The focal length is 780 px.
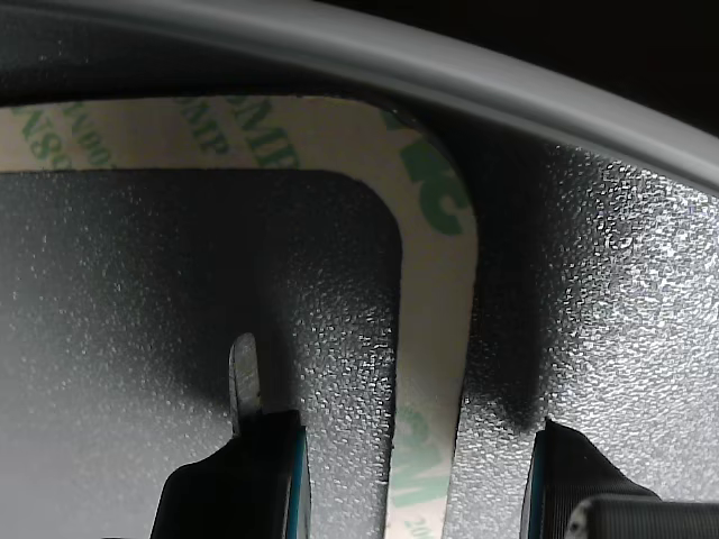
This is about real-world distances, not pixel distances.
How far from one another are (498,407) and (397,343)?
0.87 inches

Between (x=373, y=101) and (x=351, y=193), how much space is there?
1.4cm

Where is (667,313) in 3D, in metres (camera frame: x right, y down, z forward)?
(0.048, 0.004, 0.117)

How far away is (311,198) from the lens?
0.108 metres

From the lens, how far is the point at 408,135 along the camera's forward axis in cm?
10.0

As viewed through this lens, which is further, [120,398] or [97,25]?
[120,398]

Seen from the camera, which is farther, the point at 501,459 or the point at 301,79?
the point at 501,459

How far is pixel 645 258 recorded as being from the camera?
112 mm

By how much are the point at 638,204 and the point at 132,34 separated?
76 mm

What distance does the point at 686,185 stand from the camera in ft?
0.346

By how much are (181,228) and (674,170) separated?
0.073m

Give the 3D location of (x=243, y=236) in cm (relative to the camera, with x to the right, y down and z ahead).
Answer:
(-1.9, -0.7, 11.2)

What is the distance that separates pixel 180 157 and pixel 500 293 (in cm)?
5.1

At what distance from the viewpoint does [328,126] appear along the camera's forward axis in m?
0.100

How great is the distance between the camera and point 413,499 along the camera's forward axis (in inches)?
5.26

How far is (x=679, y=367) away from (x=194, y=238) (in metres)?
0.082

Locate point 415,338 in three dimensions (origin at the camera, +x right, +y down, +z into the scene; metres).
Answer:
(0.006, 0.008, 0.115)

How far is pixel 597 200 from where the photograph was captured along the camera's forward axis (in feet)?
0.353

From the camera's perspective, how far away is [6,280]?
0.117 meters

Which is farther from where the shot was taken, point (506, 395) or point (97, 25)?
point (506, 395)

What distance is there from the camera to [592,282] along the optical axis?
0.376 feet
